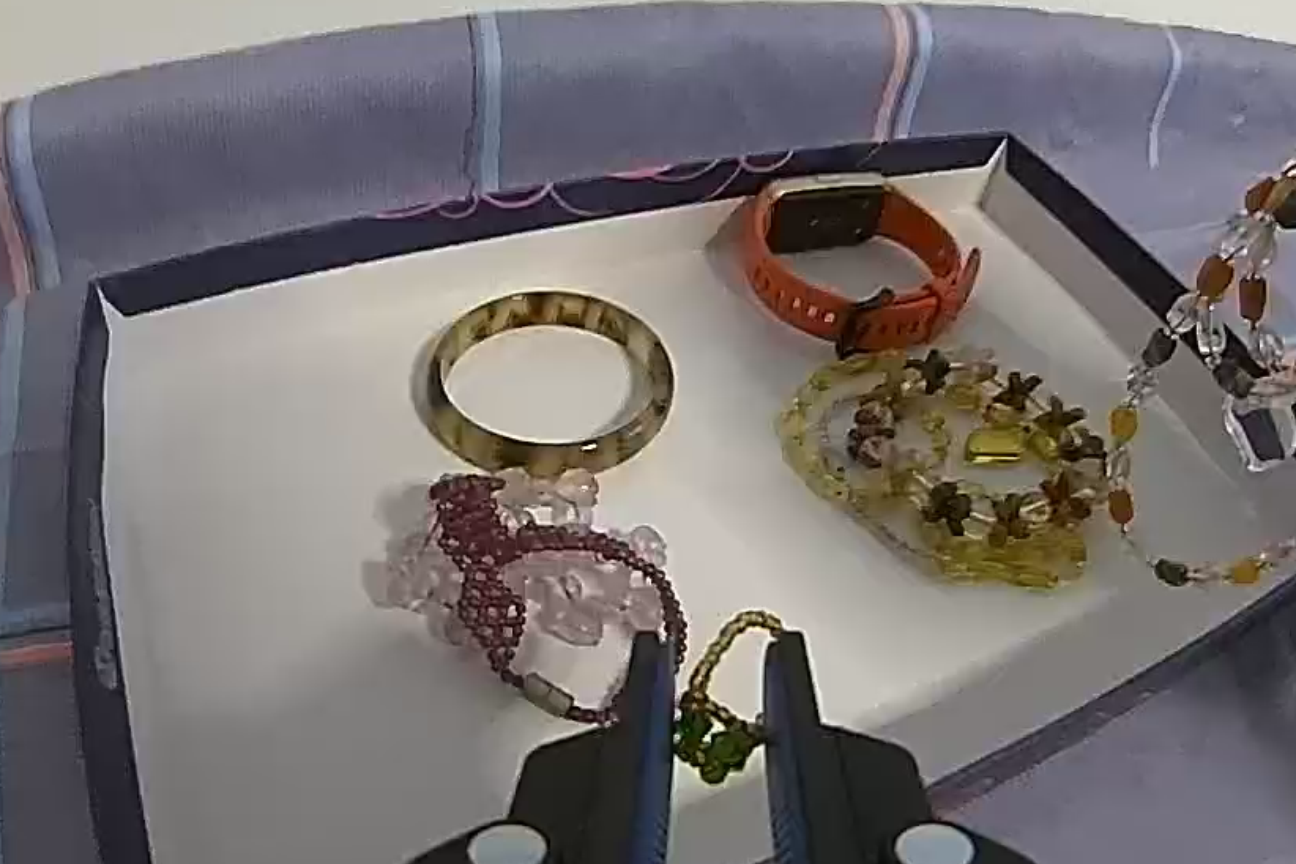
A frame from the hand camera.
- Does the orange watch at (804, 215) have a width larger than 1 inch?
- yep
